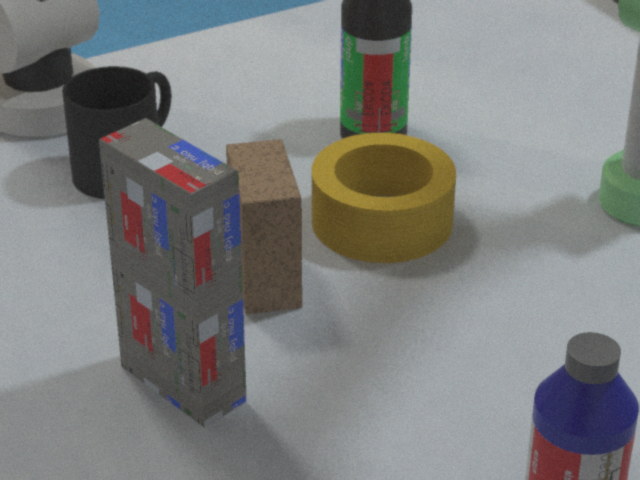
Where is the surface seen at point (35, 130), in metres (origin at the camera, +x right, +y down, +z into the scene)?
(-0.241, -0.093, 1.245)

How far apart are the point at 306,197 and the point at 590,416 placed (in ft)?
1.373

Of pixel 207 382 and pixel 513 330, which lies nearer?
pixel 207 382

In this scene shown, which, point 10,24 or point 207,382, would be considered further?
point 10,24

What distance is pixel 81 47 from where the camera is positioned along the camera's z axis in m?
2.678

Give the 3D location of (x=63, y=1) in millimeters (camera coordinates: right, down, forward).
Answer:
(-212, -197, 1215)

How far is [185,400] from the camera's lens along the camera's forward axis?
0.959 m

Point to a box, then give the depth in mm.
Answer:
(268, 226), 1014 mm

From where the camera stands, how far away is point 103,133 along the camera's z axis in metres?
1.141

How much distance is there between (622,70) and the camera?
1356mm

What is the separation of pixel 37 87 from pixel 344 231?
321 mm

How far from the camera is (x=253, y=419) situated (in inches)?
37.91

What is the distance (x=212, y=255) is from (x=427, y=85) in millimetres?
495

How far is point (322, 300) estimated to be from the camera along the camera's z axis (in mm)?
1068

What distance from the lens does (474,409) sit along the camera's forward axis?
97.1 cm

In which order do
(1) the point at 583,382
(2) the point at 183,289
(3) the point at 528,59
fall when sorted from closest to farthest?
1. (1) the point at 583,382
2. (2) the point at 183,289
3. (3) the point at 528,59

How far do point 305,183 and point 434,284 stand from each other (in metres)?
0.168

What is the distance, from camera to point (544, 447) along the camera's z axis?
83.9cm
